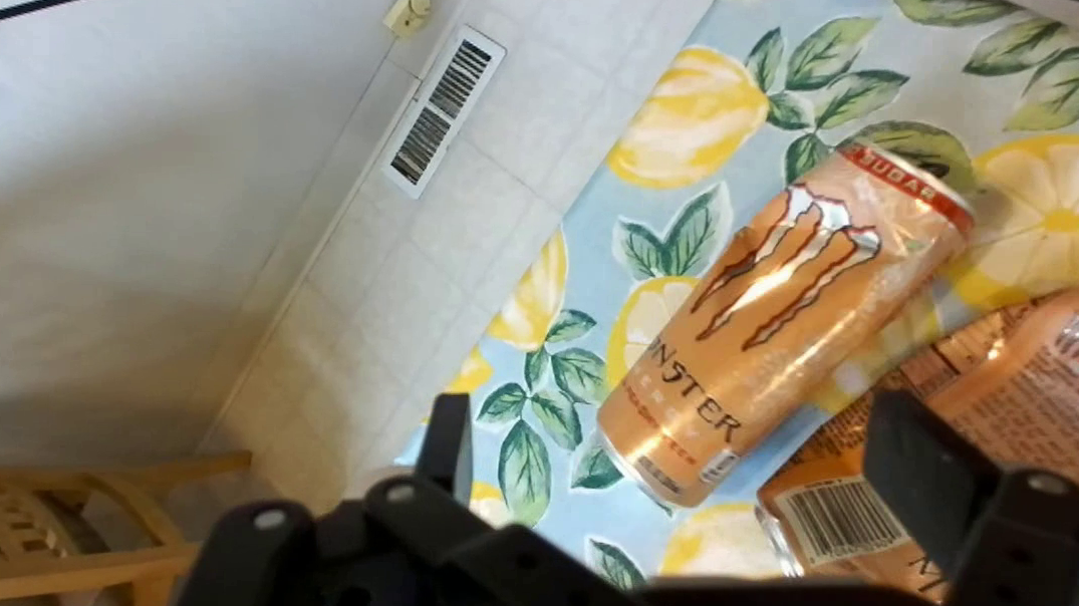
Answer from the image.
Operator: Let's figure out how wide the orange Monster can at column 782, row 331 is.
Robot: Approx. 0.056 meters
Operator: please estimate depth for the crumpled orange can at column 842, row 525
Robot: Approx. 0.248 meters
Operator: what is distance of the orange Monster can at column 782, row 331 to the camera
Robot: Approx. 0.255 meters
Operator: How long is the orange Monster can at column 782, row 331?
Robot: Approx. 0.146 meters
